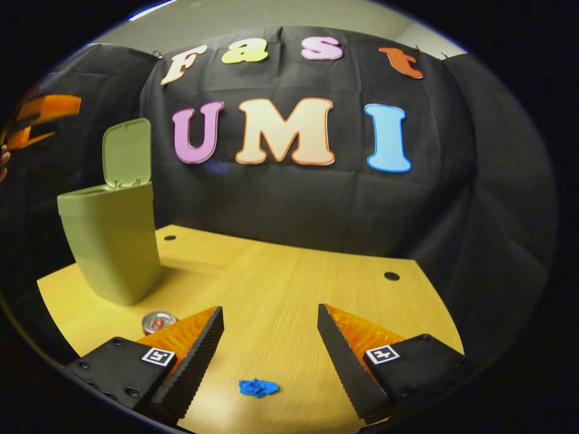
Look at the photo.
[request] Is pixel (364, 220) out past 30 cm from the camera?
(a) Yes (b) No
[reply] a
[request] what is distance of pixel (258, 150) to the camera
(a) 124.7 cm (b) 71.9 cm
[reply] b
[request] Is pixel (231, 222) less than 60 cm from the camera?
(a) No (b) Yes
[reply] a
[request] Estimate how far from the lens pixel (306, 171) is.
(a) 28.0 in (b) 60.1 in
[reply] a
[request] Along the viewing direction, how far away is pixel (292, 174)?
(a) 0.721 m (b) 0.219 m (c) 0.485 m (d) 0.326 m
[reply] a
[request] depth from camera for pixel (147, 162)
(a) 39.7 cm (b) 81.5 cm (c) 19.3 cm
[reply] a
